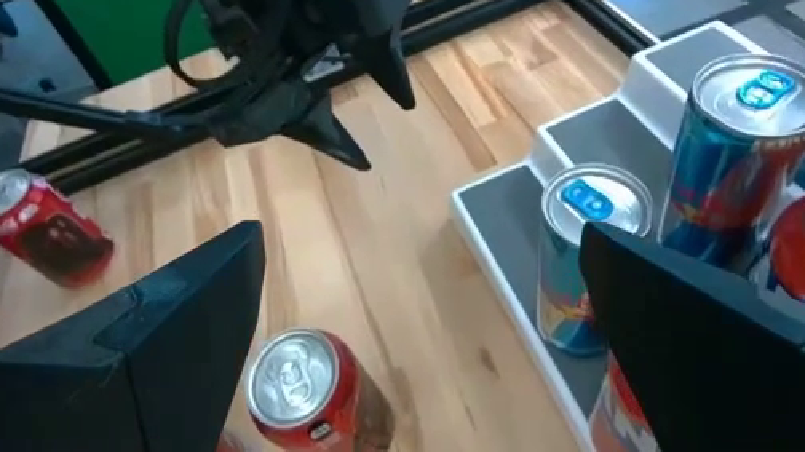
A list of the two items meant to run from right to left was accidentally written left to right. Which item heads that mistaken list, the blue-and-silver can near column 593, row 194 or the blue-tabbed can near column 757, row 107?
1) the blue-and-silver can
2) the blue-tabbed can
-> 1
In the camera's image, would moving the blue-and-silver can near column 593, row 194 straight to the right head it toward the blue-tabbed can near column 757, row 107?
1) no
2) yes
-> 2
